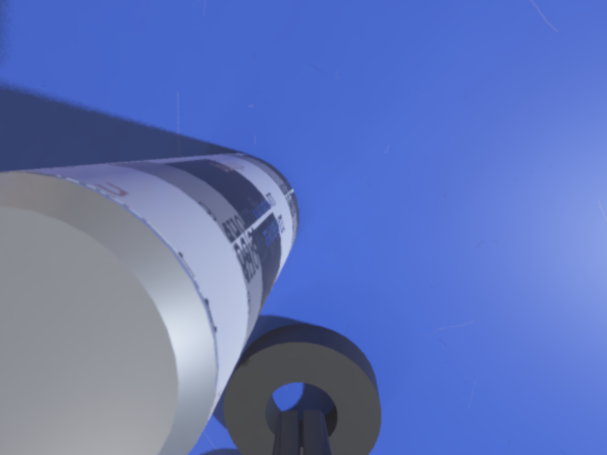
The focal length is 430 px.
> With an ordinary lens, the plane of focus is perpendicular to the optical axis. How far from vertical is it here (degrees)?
78
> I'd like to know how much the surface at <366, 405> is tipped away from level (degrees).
0
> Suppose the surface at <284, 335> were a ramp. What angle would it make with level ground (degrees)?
90
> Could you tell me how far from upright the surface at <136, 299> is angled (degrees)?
90
